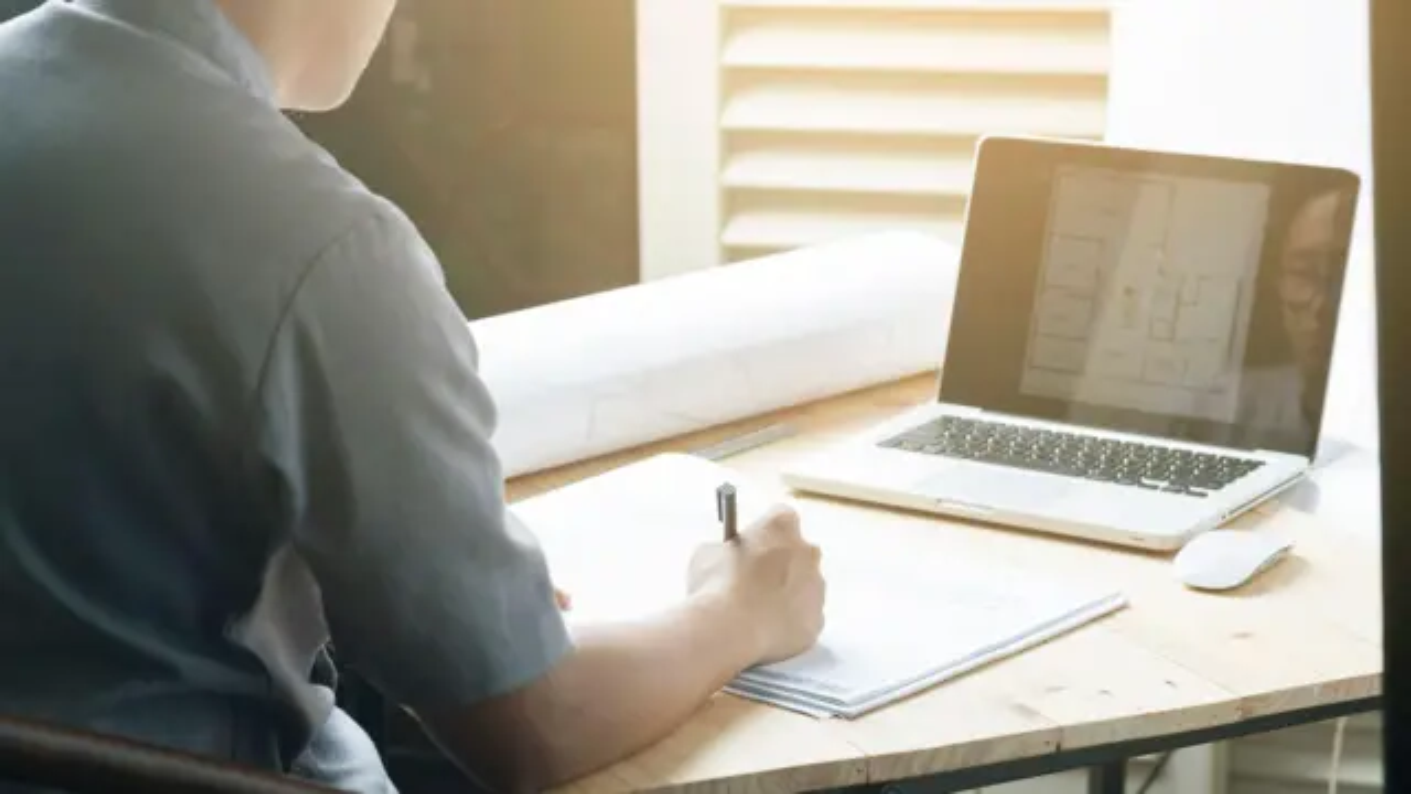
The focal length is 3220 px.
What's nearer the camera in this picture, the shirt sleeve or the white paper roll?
the shirt sleeve
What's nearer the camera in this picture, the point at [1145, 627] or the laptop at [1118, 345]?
the point at [1145, 627]
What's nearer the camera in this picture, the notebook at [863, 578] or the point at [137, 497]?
the point at [137, 497]
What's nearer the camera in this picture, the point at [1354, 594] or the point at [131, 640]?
the point at [131, 640]
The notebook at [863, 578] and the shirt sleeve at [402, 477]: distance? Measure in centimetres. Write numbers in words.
forty-five centimetres
